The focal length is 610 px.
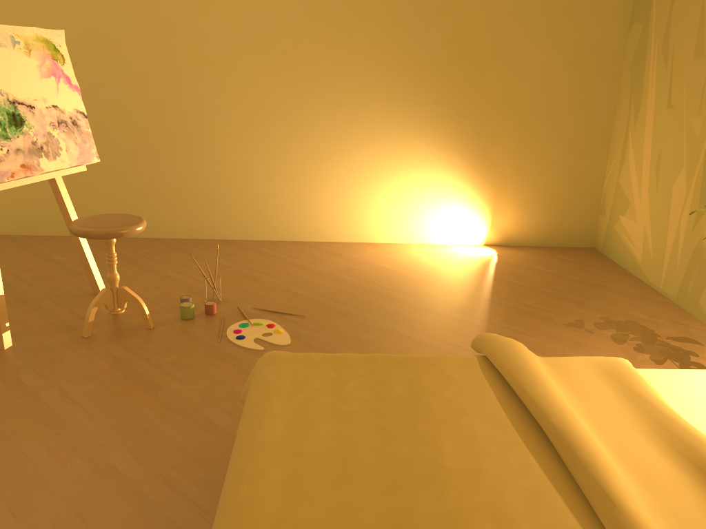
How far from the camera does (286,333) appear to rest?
310 cm

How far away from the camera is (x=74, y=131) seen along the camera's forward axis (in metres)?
3.32

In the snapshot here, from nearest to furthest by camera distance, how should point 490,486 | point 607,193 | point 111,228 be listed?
1. point 490,486
2. point 111,228
3. point 607,193

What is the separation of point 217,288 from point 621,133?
3091mm

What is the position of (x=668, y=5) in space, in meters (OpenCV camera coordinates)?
(1.99, -1.63, 3.86)

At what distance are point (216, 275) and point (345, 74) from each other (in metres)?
1.83

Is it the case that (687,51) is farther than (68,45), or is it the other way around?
(68,45)

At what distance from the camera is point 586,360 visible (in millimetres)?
1964

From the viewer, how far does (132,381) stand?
2593 mm

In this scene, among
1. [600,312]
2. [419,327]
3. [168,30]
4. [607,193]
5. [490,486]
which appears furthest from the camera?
[607,193]

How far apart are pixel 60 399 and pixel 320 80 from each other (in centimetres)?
286

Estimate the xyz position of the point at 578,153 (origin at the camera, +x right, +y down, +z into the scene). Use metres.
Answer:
(1.71, -0.84, 4.62)

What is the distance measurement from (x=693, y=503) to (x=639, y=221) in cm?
319

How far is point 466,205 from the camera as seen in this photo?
15.5 feet

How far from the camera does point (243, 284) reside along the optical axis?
12.4 ft

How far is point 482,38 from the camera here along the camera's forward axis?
14.3ft

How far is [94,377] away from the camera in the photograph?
8.58 ft

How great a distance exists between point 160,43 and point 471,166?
240 cm

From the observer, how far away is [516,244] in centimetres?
483

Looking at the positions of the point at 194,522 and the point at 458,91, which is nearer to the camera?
the point at 194,522

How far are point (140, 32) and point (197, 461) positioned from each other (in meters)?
3.29

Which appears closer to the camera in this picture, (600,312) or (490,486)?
(490,486)

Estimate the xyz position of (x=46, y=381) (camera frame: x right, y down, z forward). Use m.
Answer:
(-1.29, 0.49, 2.56)
